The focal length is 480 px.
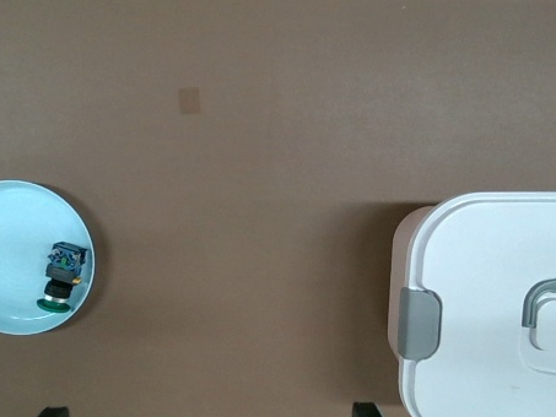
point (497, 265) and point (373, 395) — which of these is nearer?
point (497, 265)

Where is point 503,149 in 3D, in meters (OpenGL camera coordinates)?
(0.265, 0.069, -0.582)

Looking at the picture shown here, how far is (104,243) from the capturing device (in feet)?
1.827

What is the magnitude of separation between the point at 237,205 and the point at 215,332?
0.160 metres

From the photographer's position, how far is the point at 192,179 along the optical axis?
1.830 ft

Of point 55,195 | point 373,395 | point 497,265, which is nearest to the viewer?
point 497,265

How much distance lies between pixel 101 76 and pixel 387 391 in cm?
51.7

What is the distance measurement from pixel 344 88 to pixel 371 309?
26.6 centimetres

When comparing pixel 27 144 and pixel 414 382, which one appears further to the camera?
pixel 27 144

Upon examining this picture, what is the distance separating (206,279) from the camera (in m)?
0.570

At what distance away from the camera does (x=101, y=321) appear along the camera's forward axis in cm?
56.5

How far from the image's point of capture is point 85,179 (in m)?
0.549

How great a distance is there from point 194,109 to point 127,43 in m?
0.106

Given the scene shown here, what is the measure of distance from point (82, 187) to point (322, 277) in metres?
0.306

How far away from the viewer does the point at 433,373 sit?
0.438 metres

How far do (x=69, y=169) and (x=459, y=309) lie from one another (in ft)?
1.462

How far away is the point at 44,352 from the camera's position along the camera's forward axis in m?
0.563

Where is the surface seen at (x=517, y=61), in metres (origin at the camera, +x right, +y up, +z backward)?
(0.274, 0.168, -0.574)

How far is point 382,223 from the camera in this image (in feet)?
1.901

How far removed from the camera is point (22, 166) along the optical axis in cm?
54.2

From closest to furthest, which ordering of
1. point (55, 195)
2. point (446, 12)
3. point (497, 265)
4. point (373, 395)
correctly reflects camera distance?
point (497, 265)
point (55, 195)
point (446, 12)
point (373, 395)

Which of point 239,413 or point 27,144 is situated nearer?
point 27,144

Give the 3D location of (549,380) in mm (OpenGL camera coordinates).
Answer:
(252, -161, -450)
